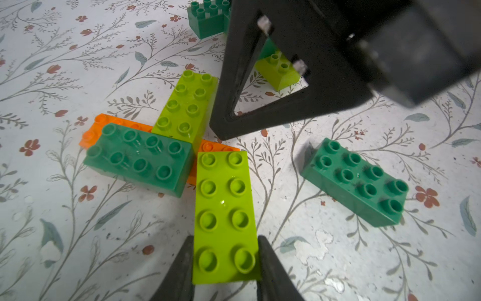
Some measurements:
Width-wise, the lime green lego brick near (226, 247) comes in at 29 millimeters.
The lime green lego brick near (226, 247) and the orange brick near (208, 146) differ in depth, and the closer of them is the lime green lego brick.
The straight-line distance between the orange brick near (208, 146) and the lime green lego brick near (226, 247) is 69 millimeters.
